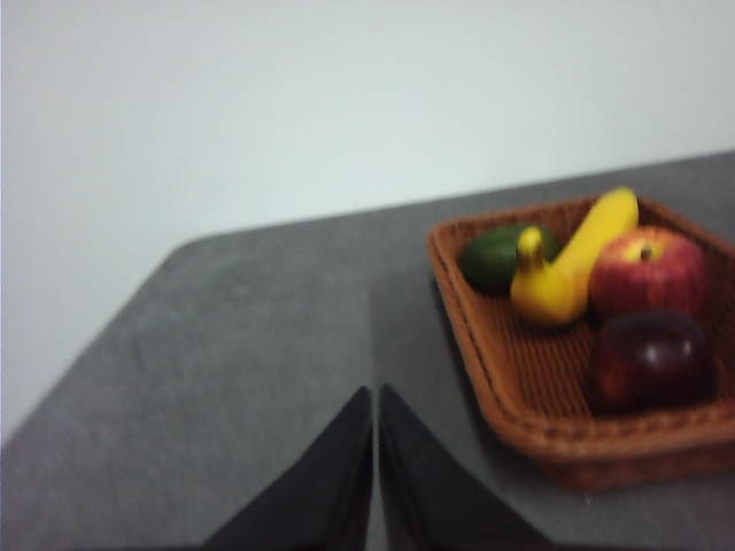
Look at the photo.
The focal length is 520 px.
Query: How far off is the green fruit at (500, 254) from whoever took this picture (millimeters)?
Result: 417 mm.
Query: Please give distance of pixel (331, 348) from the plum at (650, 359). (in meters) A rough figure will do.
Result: 0.24 m.
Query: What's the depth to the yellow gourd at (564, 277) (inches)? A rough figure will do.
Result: 14 in.
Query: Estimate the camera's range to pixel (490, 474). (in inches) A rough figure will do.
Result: 11 in.
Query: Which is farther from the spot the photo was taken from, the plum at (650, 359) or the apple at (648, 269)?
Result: The apple.
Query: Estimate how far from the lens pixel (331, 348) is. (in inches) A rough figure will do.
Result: 17 in.
